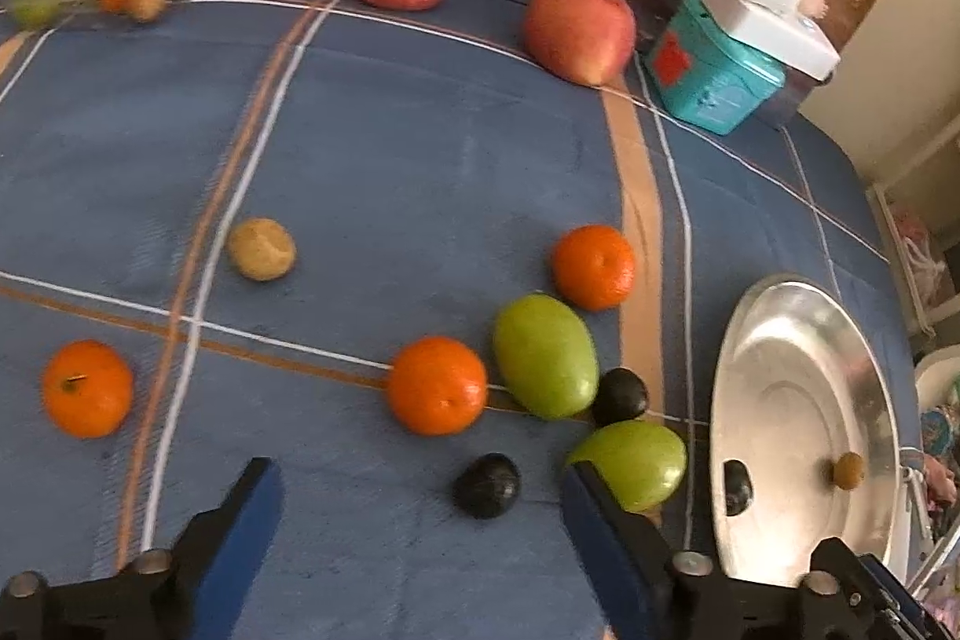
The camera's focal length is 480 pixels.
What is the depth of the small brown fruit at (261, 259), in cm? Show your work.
Physical span ≈ 2.6 cm
Edges: (261, 217), (261, 282)
Span in the image = 282 − 217 = 65 px
Depth = focal length × physical span / span in the image = 480 × 2.6 / 65 = 19.2 cm
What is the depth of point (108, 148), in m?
0.200
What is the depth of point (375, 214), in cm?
21.7
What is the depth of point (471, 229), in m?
0.224
